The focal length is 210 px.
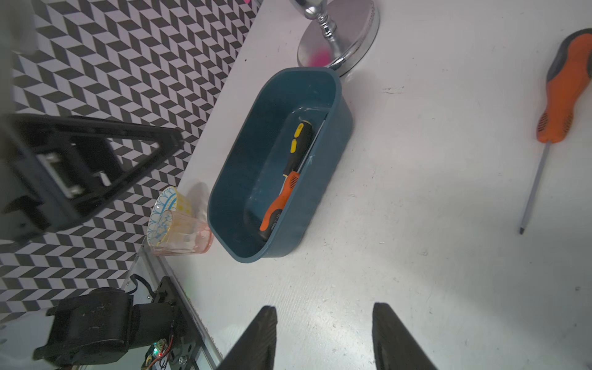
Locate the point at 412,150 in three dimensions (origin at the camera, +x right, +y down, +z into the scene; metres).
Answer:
(0.112, -0.044, 0.228)

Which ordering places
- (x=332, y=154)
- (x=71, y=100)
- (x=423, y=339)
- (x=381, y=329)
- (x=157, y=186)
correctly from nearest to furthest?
1. (x=381, y=329)
2. (x=423, y=339)
3. (x=332, y=154)
4. (x=71, y=100)
5. (x=157, y=186)

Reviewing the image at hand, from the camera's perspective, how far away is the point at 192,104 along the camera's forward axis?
544mm

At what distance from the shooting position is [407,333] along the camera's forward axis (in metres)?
0.072

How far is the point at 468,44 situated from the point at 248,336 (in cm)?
31.9

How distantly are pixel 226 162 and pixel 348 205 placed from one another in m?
0.193

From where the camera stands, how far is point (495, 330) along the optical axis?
6.14 inches

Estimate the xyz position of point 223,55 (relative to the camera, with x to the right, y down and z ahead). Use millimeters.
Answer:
(-236, -349, 561)

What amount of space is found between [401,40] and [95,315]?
0.537 meters

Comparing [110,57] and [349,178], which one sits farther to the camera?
[110,57]

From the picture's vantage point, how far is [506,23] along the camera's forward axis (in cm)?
21.2

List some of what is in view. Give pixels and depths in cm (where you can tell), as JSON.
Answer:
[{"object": "pink cup", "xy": [186, 236], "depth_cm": 35.3}, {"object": "patterned plate", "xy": [162, 208]}]

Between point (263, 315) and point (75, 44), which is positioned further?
point (75, 44)

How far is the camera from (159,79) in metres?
0.479

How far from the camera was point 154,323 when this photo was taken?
330 millimetres

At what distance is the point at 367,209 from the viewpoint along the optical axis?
0.237m

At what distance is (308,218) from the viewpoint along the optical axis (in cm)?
26.9

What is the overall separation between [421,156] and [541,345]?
0.163 metres
